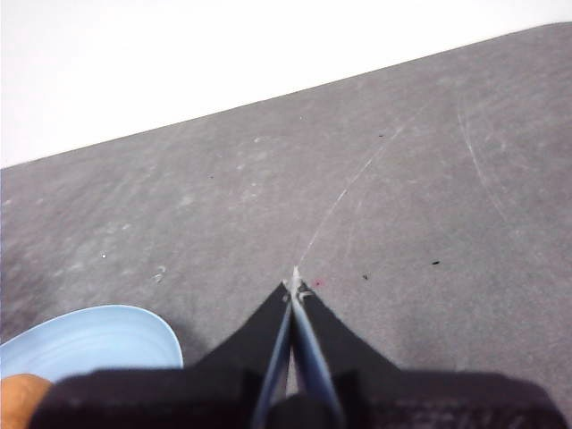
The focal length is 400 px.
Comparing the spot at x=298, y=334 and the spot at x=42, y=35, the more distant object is the spot at x=42, y=35.
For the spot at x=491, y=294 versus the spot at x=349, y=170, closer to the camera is the spot at x=491, y=294.
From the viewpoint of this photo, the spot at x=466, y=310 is 259 millimetres away.
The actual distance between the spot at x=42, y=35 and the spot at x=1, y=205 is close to 311 millimetres.
